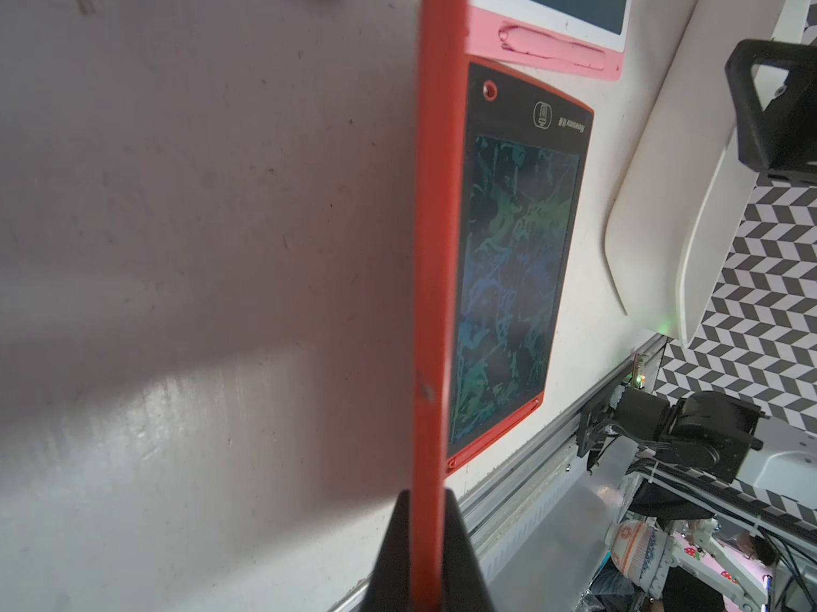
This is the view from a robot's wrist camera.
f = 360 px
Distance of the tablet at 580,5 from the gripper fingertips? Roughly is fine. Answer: Something like 241 millimetres.
